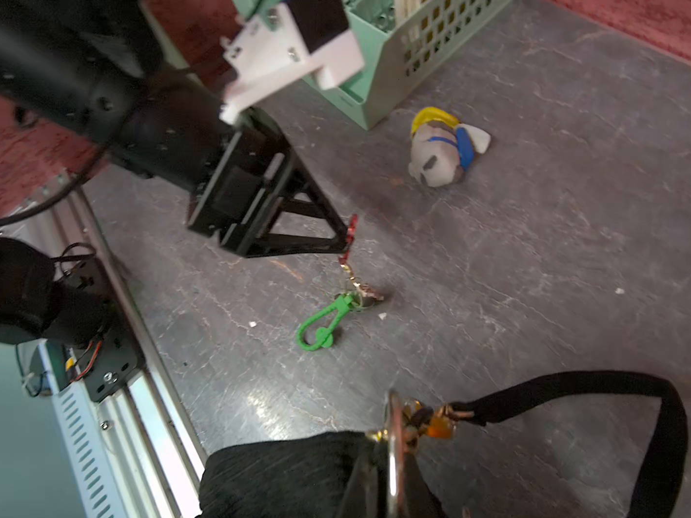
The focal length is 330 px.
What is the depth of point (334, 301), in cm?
38.4
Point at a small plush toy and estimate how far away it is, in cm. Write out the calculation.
Position in the image: (448, 143)
Endpoints: (425, 184), (457, 119)
Size in pixels = sqrt((457 - 425)^2 + (184 - 119)^2) = 72 px
True size ≈ 8.5 cm
Depth = focal length * true size / size in pixels = 330 * 8.5 / 72 = 39.0 cm
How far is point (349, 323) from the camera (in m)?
0.37
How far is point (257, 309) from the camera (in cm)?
40.0
